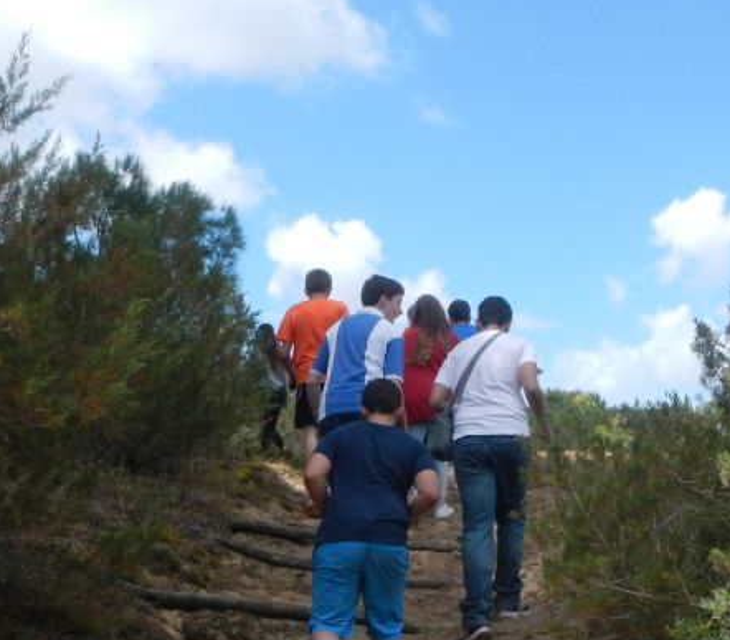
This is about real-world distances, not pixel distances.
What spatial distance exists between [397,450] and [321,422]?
179 centimetres

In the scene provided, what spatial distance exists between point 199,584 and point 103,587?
154 centimetres

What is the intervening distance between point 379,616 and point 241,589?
7.91 feet

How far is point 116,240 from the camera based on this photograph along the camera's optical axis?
7.78 m

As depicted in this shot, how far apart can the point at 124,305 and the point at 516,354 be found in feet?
7.91

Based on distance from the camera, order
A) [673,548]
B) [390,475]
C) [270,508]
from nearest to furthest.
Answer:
[673,548]
[390,475]
[270,508]

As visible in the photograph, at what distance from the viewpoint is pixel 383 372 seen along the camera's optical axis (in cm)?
739

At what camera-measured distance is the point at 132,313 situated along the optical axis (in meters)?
5.66

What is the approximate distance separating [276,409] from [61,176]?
5.66m

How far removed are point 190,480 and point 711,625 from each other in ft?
18.8

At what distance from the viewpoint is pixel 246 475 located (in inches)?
419

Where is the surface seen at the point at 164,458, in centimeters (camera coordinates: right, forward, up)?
(-155, 938, -108)

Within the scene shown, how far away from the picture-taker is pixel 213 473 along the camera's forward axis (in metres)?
10.0

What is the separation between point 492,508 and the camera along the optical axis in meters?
6.98

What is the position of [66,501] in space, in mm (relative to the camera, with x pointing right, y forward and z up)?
(-1446, 5886, -882)

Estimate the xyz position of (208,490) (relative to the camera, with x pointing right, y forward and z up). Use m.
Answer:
(-1.23, 9.52, -1.34)

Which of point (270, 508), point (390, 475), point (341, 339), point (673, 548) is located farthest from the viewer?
point (270, 508)

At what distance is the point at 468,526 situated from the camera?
22.8 ft

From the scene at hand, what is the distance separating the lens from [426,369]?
838 cm

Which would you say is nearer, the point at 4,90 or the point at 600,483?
the point at 600,483

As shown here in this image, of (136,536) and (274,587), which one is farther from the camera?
(274,587)

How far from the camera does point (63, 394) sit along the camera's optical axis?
5079 millimetres

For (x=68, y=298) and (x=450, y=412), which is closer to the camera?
(x=68, y=298)
